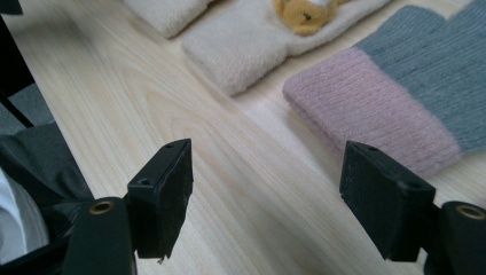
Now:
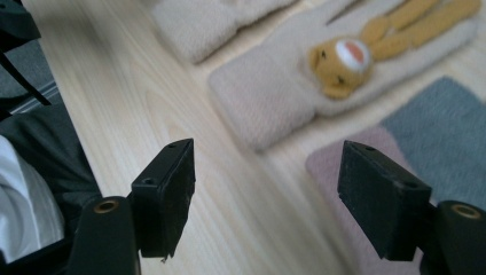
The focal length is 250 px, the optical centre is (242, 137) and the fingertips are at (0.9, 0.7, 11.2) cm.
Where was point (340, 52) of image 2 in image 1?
out of view
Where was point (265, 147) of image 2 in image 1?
[242, 88]
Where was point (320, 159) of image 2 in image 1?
[295, 80]
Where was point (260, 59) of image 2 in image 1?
[230, 17]
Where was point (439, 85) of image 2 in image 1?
[403, 12]
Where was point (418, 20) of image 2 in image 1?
out of view
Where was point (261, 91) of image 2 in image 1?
[233, 39]
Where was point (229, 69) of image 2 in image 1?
[201, 30]
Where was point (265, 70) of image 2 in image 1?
[235, 24]
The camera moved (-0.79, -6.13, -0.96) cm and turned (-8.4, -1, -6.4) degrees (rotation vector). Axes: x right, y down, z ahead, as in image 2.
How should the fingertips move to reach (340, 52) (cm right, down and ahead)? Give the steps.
Match in image 1: out of view, so can't triangulate
Estimated depth: about 15.8 cm
Right of the camera = (x - centre x) * depth / focal length = (340 - 242) * 15.8 / 250 = 6.2 cm
Down from the camera = (y - centre y) * depth / focal length = (52 - 137) * 15.8 / 250 = -5.4 cm
From the fingertips = (right, down, depth) - fingertips = (6.2, -5.4, 15.8) - (0.9, 0.7, 11.2) = (5.3, -6.1, 4.6) cm
Between the fingers? no
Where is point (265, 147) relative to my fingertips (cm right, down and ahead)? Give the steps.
Match in image 1: (242, 88)
Lens distortion: small
Corrected for the turn = (242, 88) rotated by (8.4, 1, 6.4) degrees = (254, 49)
Disparity in y = 49 - 147 = -98 px
Pixels from centre = 49 - 137 = -88 px
Depth = (focal length * move down - pixels from centre * move ahead) / disparity = (250 * (-6.13) - (-88) * (-0.96)) / (-98) = (-1532.5 - 84.48) / (-98) = -1616.98 / (-98) = 16.5 cm
Right of the camera = (x - centre x) * depth / focal length = (265 - 242) * 16.5 / 250 = 1.5 cm
Down from the camera = (y - centre y) * depth / focal length = (147 - 137) * 16.5 / 250 = 0.7 cm
From the fingertips = (right, down, depth) - fingertips = (1.5, 0.7, 16.5) - (0.9, 0.7, 11.2) = (0.6, 0.0, 5.3) cm
Between the fingers? no
